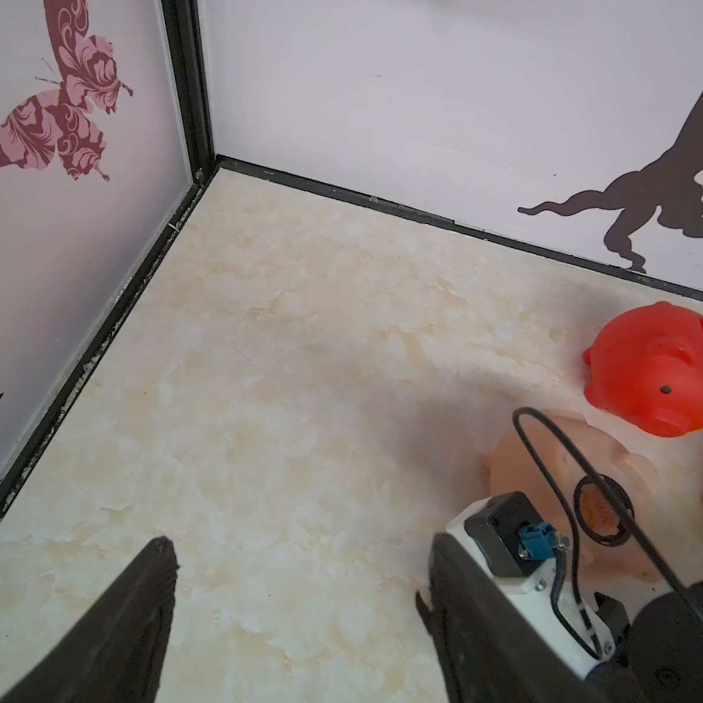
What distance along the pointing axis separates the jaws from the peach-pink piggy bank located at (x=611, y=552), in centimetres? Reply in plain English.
Projected onto the approach axis, the distance from the fingertips to the peach-pink piggy bank located at (x=611, y=552) comes to 11.4 centimetres.
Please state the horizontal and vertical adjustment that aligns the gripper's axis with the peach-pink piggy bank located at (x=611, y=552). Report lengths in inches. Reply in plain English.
In the gripper's frame, pointing the fingers straight at the peach-pink piggy bank located at (x=611, y=552) calls for a shift of 8.4 inches to the right and 6.1 inches down.
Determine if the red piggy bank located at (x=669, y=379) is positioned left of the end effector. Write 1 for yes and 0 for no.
0
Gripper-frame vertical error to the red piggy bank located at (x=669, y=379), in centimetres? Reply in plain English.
The gripper's vertical error to the red piggy bank located at (x=669, y=379), expressed in its own frame, is 9.8 centimetres down.
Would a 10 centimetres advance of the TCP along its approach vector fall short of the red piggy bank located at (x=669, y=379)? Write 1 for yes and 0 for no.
1
